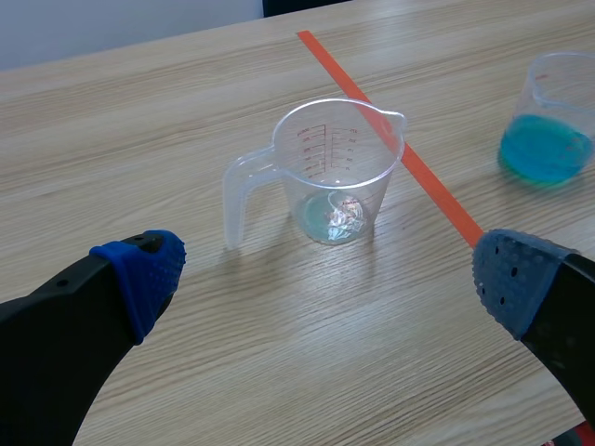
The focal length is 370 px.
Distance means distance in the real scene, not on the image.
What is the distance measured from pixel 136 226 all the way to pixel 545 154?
0.36 metres

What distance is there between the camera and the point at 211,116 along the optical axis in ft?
1.33

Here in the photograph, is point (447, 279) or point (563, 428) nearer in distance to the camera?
point (563, 428)

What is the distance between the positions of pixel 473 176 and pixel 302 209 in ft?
0.61

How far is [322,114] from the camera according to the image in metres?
0.28

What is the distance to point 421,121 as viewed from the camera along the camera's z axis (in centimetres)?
39.7

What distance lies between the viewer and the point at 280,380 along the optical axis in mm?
248

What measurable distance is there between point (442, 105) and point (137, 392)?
0.41 m

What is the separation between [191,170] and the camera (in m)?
0.36

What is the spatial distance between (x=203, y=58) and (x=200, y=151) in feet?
0.57

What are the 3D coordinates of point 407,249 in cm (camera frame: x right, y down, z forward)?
(8.9, 1.6, 30.5)

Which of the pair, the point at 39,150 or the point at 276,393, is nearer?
the point at 276,393

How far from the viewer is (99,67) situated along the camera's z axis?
0.46 m

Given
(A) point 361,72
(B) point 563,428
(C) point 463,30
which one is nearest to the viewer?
(B) point 563,428

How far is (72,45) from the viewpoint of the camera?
624 millimetres

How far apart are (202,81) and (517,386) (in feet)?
1.44

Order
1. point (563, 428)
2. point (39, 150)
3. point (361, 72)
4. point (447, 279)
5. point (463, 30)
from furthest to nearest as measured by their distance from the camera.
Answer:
point (463, 30)
point (361, 72)
point (39, 150)
point (447, 279)
point (563, 428)

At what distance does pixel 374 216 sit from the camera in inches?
11.67

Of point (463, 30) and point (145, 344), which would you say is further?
point (463, 30)

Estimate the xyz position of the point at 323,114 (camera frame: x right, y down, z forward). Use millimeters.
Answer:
(18, -89, 280)

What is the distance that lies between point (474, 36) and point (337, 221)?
1.313ft

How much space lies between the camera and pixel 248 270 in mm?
295

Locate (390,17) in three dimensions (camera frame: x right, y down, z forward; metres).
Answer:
(0.130, -0.311, 0.528)
